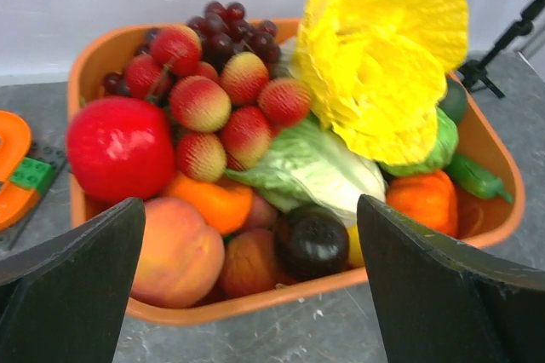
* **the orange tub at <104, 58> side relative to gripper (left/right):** left
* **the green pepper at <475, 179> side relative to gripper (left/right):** right
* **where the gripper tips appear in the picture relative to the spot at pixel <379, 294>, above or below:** above
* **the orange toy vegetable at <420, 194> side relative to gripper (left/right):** right
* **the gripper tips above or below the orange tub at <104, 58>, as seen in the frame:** below
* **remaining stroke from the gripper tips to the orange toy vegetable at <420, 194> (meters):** 0.10
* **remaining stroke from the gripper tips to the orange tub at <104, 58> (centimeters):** 21
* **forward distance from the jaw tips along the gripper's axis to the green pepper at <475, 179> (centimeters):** 12
